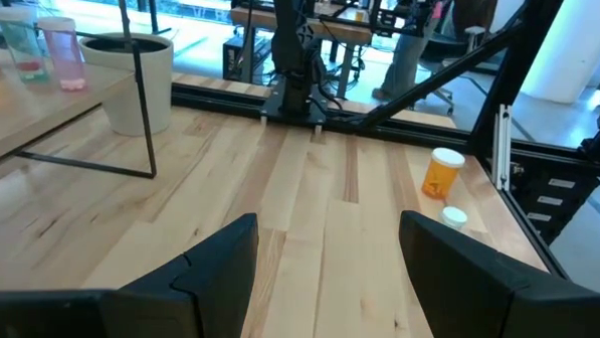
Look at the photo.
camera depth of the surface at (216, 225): 38.8 cm.
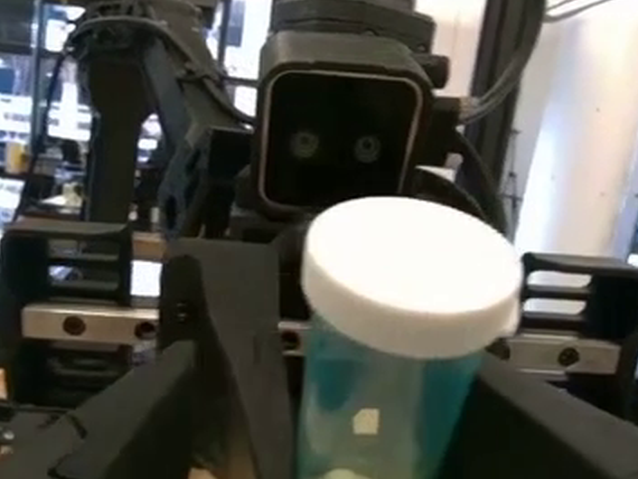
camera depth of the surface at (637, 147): 403.4 cm.
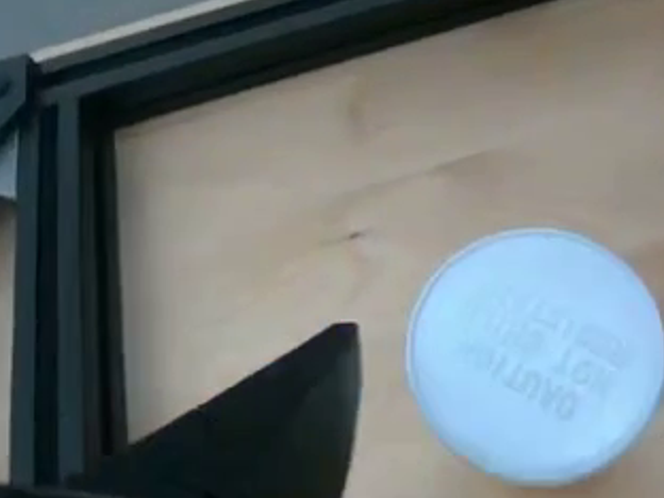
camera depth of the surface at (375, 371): 19.3 cm.
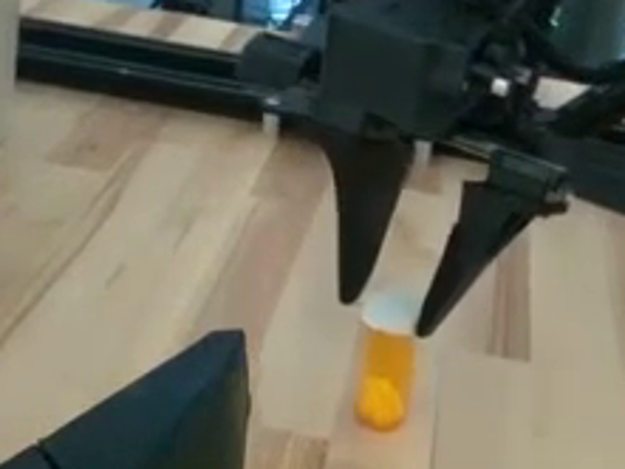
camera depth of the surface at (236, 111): 66.6 cm.
